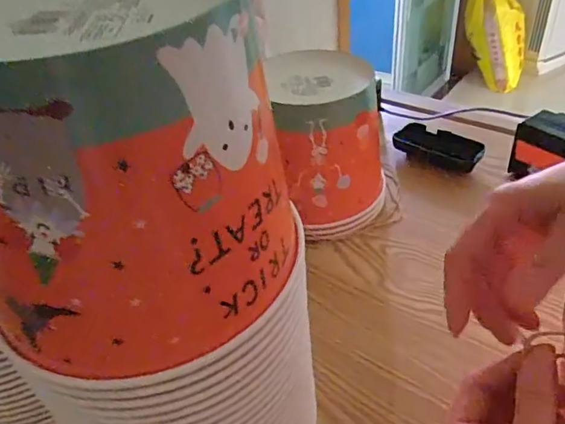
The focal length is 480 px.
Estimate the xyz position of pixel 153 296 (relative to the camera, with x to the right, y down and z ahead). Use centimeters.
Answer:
(-4.9, 3.2, 18.2)

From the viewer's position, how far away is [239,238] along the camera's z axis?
193mm

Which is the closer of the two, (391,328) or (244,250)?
(244,250)

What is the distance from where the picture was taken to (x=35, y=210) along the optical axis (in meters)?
0.153

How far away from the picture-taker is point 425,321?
1.399 feet

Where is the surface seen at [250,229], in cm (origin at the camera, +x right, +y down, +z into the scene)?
(-1.3, 0.7, 19.9)

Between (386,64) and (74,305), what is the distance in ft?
8.605

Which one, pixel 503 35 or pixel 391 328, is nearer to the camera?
pixel 391 328

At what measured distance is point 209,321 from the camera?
20.1cm

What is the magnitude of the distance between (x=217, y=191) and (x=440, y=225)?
0.397m

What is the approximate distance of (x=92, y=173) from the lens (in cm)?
14.8

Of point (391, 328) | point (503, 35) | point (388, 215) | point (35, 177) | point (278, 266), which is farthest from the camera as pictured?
point (503, 35)

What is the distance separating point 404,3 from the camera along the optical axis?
209.7cm

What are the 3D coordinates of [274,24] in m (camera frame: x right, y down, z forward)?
(-0.024, -0.563, 1.440)

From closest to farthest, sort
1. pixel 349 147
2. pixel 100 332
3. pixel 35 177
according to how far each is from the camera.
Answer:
1. pixel 35 177
2. pixel 100 332
3. pixel 349 147

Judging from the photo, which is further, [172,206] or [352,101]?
[352,101]

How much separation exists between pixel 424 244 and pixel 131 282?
0.382m

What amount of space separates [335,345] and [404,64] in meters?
2.198

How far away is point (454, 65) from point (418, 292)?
221.7cm

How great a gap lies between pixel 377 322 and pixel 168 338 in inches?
10.71

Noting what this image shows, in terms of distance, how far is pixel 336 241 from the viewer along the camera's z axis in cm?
50.6

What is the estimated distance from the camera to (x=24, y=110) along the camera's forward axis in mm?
135

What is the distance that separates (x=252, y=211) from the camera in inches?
7.76
